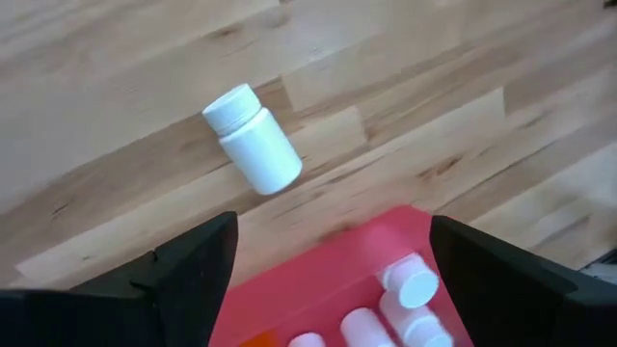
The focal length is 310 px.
Q: Compute the distance between the fingertips and the white bottle near (254,141). Use inches. Digits only.
A: 4.4
Q: So how far away from us is the white cap near (408,279) in this picture (inches)? Digits only.
A: 9.5
Q: how far left-right is the white cap near (408,279) relative to the hand
Use inches.
A: right by 2.6
Q: How much up-down offset separates the white cap near (408,279) from the TCP's approach line in the tool frame (inches)?
A: down by 4.0
